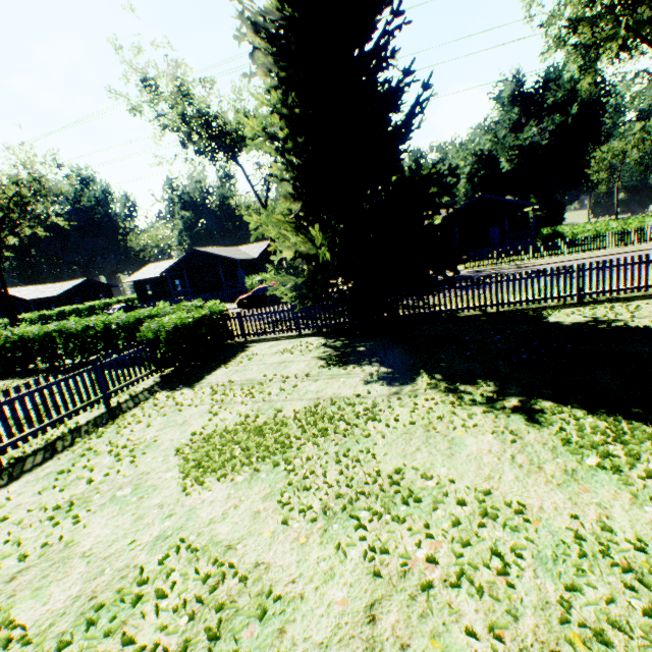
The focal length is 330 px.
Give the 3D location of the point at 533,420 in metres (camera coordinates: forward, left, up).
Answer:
(4.80, -3.05, -1.39)

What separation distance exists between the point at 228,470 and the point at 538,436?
447 centimetres

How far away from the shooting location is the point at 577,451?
3.99 m

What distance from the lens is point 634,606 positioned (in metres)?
2.37

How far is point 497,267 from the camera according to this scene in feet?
79.5

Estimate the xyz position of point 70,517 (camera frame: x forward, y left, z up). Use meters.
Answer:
(4.49, 3.52, -2.63)

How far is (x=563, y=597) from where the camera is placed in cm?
249

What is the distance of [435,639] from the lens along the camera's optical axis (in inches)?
94.8

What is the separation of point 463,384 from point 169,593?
5.53 meters

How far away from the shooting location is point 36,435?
6992 millimetres

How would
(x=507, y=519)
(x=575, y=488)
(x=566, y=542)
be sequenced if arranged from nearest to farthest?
(x=566, y=542), (x=507, y=519), (x=575, y=488)

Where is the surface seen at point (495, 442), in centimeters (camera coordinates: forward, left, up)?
(451, -235, -161)

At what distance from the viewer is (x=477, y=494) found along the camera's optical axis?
357 centimetres

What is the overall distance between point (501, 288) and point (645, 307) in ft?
12.3

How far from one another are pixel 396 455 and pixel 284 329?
966cm

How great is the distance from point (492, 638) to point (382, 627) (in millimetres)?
791

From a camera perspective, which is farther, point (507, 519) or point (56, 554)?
point (56, 554)

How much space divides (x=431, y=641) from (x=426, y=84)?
12.2m

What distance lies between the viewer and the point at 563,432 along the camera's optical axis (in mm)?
4480

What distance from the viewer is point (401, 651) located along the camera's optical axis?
2371 millimetres

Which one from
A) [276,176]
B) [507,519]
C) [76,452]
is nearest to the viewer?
[507,519]

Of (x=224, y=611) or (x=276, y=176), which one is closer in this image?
(x=224, y=611)

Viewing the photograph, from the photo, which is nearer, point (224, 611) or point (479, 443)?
point (224, 611)
